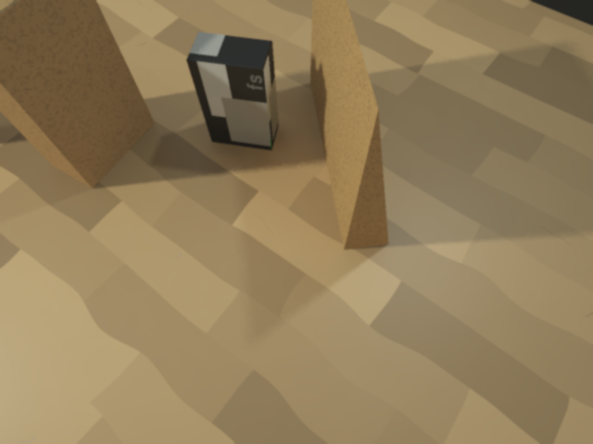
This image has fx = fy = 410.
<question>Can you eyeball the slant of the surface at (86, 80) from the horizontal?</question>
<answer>90 degrees</answer>
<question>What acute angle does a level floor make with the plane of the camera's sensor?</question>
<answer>27 degrees</answer>
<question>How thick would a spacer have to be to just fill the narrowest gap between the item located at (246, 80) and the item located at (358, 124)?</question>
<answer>3 centimetres</answer>
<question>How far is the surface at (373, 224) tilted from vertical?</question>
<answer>0 degrees</answer>
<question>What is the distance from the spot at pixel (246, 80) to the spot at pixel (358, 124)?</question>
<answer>9 centimetres</answer>
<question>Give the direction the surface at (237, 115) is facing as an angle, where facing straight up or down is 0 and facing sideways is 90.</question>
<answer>90 degrees</answer>
